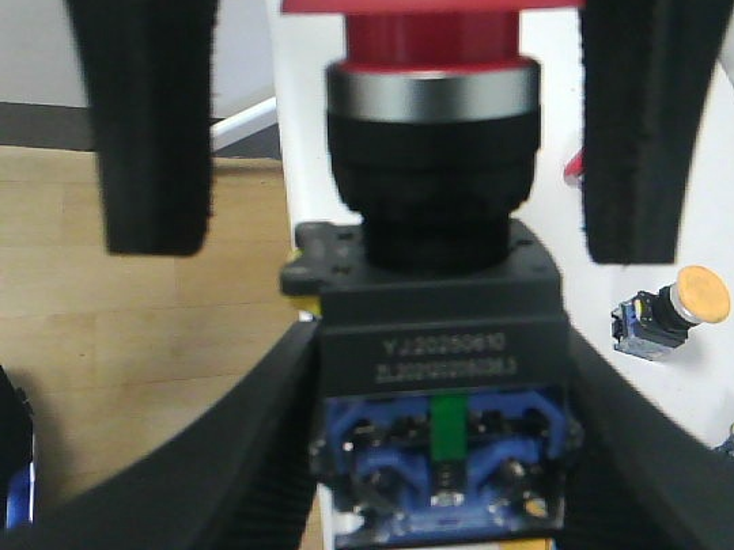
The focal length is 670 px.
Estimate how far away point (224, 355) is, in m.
1.107
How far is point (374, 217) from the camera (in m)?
0.096
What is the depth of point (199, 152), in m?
0.104
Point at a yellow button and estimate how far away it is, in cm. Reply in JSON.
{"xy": [702, 292], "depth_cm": 42.3}
